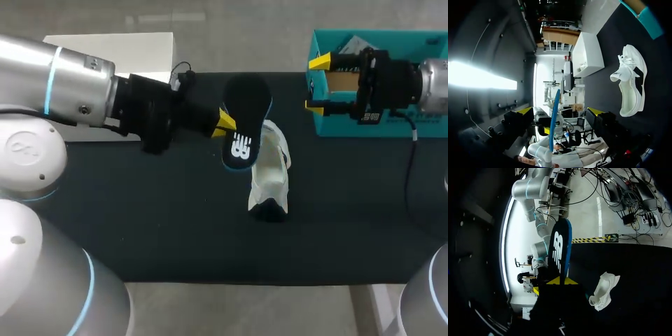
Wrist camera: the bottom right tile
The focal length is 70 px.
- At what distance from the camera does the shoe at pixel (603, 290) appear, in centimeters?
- 28.6 cm from the camera.
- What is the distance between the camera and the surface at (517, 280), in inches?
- About 81.9 in from the camera.
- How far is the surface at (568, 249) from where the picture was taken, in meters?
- 0.109 m from the camera.
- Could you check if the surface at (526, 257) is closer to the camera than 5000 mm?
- yes
